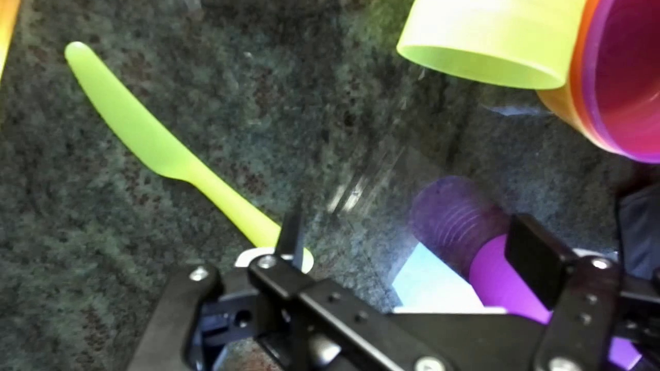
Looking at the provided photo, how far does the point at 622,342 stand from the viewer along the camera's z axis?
0.215 m

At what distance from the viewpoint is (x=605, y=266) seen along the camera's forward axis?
0.113 m

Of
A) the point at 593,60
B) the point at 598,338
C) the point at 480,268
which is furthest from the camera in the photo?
the point at 480,268

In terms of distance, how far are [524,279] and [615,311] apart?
59 millimetres

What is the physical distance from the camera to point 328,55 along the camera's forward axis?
20.1cm

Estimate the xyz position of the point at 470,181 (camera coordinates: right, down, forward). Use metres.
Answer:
(0.091, -0.004, 0.249)

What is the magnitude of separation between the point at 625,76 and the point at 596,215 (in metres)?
0.107

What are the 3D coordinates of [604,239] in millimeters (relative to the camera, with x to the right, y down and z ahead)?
(212, 41, 296)

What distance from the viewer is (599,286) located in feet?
0.319

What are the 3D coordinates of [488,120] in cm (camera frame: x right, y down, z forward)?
(9.6, -4.2, 23.5)

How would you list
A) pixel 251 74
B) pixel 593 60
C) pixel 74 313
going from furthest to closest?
pixel 74 313, pixel 251 74, pixel 593 60

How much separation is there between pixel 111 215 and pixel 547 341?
21.4 centimetres

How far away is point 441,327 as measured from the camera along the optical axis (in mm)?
90

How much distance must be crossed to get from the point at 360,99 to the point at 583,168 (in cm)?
17.2

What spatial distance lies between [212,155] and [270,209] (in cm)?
4.7

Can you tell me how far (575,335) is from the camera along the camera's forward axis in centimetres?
7.8

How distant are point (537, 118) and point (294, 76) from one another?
0.157 metres

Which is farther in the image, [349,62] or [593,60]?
[349,62]

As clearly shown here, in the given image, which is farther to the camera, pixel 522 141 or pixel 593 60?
pixel 522 141

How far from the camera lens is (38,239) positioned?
207 millimetres

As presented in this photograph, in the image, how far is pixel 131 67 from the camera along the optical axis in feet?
0.604

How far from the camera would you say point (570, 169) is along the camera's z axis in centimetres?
26.3

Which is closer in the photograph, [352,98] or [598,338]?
[598,338]
